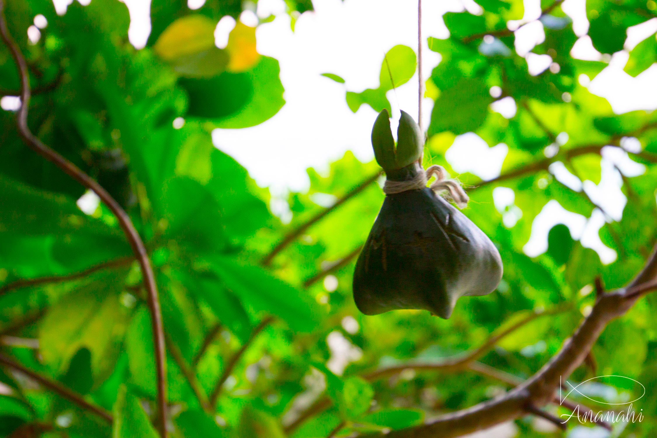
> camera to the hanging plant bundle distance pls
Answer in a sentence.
Measured from the camera, the hanging plant bundle is 32.6cm away.
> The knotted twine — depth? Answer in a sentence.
The knotted twine is at a depth of 35.6cm.
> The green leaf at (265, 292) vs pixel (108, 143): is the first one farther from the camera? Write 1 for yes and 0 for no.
0
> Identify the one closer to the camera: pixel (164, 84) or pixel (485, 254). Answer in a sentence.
Of pixel (485, 254) and pixel (164, 84), the one nearer the lens is pixel (485, 254).
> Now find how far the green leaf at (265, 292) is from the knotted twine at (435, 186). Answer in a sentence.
Measured in 3D, the distance from the knotted twine at (435, 186) to the green leaf at (265, 292) is 25.8cm.
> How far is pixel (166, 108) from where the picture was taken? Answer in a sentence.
In this image, the depth of pixel (166, 108) is roughly 65.1cm.
